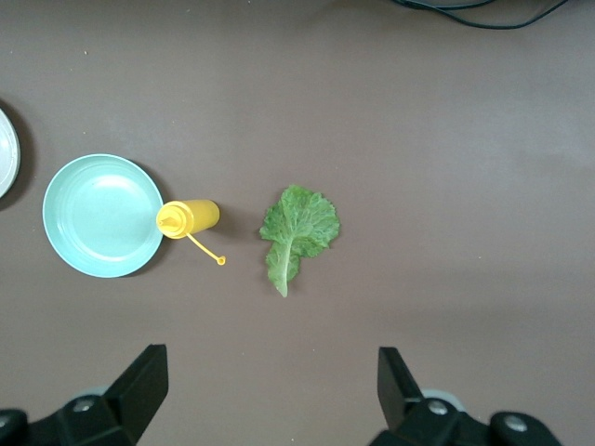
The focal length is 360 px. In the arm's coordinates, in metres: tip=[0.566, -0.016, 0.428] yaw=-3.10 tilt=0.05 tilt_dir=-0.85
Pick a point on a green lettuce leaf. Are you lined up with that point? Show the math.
Green lettuce leaf: at (300, 225)
Where the gripper would land: (299, 242)
Error right in the picture ≈ 0.002 m
Error up in the picture ≈ 0.028 m
Picture right, in the arm's axes = (cos(yaw), sin(yaw)) = (cos(-3.10), sin(-3.10)) = (-0.999, -0.042)
Picture up, in the arm's axes = (-sin(yaw), cos(yaw)) = (0.042, -0.999)
Move = error right × picture right + error up × picture up = 0.002 × (-0.999, -0.042) + 0.028 × (0.042, -0.999) = (-0.001, -0.028) m
Goal = tip + move = (0.566, -0.016) + (-0.001, -0.028) = (0.565, -0.044) m
Length of the move = √((-0.001)² + (-0.028)²) = 0.028 m
Lined up (within 0.02 m)? 0.028 ≥ 0.02, so no
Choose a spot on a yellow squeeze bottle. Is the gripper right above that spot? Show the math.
Yellow squeeze bottle: at (180, 218)
Where the gripper would land: (299, 242)
Error right in the picture ≈ -0.141 m
Error up in the picture ≈ 0.047 m
Picture right, in the arm's axes = (cos(yaw), sin(yaw)) = (cos(-3.10), sin(-3.10)) = (-0.999, -0.042)
Picture up, in the arm's axes = (-sin(yaw), cos(yaw)) = (0.042, -0.999)
Move = error right × picture right + error up × picture up = -0.141 × (-0.999, -0.042) + 0.047 × (0.042, -0.999) = (0.143, -0.041) m
Goal = tip + move = (0.566, -0.016) + (0.143, -0.041) = (0.709, -0.057) m
Length of the move = √(0.143² + (-0.041)²) = 0.149 m
Lined up (within 0.02 m)? 0.149 ≥ 0.02, so no
